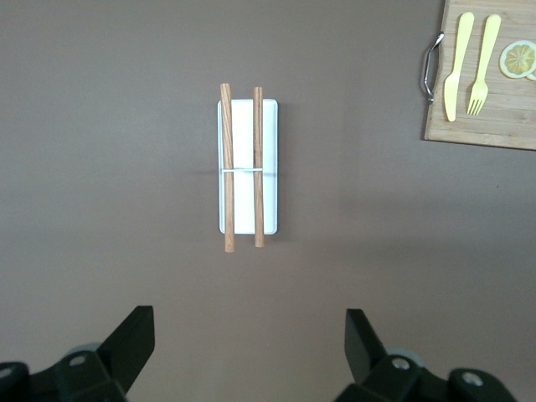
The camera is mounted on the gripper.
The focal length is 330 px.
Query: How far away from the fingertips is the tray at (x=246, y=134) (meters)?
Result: 0.422 m.
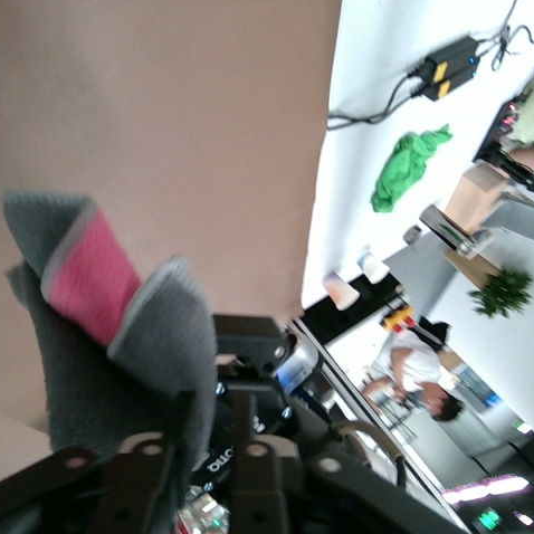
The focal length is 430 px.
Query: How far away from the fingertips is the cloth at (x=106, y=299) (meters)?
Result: 0.067 m.
